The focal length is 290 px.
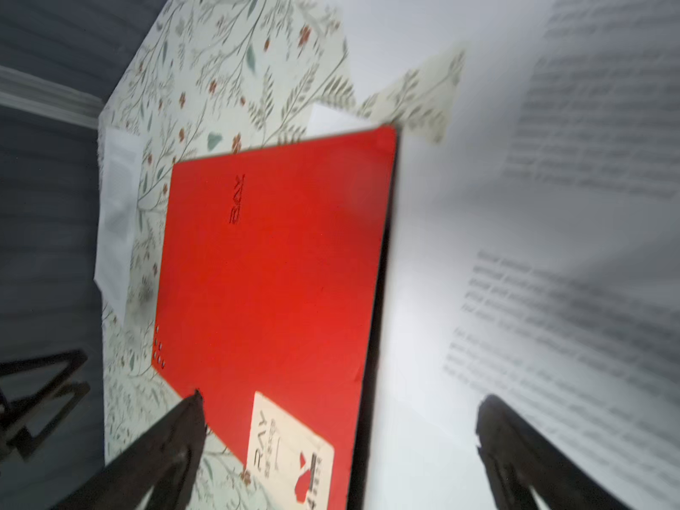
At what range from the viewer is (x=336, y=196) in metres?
0.190

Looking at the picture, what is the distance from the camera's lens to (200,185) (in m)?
0.310

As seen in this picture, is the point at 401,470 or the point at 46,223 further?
the point at 46,223

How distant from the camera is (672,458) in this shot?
0.099 meters

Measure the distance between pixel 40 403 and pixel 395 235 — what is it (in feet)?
1.151

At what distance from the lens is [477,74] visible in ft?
0.449

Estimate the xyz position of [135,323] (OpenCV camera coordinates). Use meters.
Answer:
(-0.318, 0.099, 0.453)

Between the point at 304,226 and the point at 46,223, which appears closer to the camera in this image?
the point at 304,226

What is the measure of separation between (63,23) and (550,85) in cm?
67.5

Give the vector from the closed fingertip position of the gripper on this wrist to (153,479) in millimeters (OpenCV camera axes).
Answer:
(-45, 2, -25)

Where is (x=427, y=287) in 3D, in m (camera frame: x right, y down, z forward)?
(0.047, 0.017, 0.154)

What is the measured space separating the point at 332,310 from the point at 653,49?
182 mm

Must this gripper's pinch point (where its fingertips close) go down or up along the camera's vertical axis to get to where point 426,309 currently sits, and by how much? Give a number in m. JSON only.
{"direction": "up", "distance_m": 0.021}

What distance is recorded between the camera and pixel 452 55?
0.144 metres

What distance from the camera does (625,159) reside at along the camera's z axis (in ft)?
0.345

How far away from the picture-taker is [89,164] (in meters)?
0.633

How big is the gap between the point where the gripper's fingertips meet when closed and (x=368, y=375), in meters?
0.087

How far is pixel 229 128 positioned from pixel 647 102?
290 millimetres

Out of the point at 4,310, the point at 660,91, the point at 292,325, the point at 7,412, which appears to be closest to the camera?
the point at 660,91

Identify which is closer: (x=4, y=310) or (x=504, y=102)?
(x=504, y=102)

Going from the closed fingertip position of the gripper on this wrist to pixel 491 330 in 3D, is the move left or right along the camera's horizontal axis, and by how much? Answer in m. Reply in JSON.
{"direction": "right", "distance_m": 0.071}

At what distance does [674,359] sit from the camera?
9.8cm

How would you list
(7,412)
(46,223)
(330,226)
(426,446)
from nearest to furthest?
1. (426,446)
2. (330,226)
3. (7,412)
4. (46,223)

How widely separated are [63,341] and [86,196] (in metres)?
0.283

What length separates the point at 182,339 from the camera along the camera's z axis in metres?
0.331

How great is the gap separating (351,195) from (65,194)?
2.339 ft

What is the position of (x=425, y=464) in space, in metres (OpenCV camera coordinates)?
(0.046, 0.105, 0.155)
